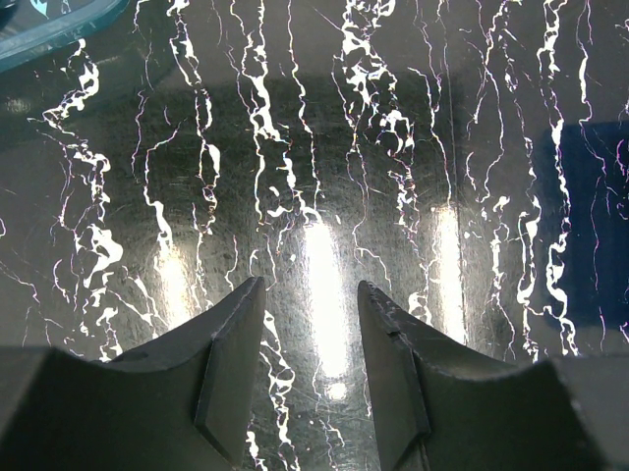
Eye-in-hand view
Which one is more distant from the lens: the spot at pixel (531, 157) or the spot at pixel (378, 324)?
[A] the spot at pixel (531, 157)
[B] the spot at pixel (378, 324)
A
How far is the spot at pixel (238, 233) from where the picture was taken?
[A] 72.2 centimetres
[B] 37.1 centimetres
B
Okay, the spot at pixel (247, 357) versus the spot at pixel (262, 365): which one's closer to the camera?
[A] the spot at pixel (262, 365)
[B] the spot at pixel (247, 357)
B
